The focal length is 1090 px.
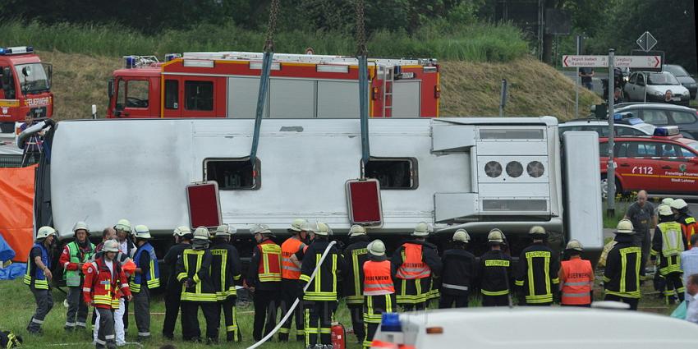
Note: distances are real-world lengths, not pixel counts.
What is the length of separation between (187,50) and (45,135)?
79.6 ft

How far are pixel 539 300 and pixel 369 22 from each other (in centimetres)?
3280

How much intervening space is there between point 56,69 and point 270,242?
1044 inches

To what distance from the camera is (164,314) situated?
1562 centimetres

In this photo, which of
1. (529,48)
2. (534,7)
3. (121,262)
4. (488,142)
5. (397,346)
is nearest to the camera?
(397,346)

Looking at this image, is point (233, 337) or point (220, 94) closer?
point (233, 337)

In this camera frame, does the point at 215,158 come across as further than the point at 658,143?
No

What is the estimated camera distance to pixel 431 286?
14.0 m

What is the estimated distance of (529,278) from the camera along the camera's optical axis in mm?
13422

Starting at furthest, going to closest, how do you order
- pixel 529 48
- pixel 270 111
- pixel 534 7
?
pixel 534 7 → pixel 529 48 → pixel 270 111

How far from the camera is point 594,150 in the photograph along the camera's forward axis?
1619cm

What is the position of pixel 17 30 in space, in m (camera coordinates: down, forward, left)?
(-5.32, 40.47, 12.27)

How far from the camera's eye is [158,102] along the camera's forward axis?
944 inches

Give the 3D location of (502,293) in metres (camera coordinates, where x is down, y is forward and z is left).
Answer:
(1.47, 13.47, -1.89)

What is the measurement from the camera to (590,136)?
53.0 ft

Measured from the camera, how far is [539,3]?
184 ft

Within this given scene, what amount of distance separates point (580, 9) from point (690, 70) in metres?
12.5

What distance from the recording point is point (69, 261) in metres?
14.1

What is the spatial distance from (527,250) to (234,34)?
30.5 meters

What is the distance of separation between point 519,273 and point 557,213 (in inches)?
108

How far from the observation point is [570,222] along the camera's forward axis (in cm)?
1602

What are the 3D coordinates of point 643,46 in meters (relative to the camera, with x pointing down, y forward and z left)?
(-3.59, 30.61, -8.25)

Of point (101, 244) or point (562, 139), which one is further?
point (562, 139)
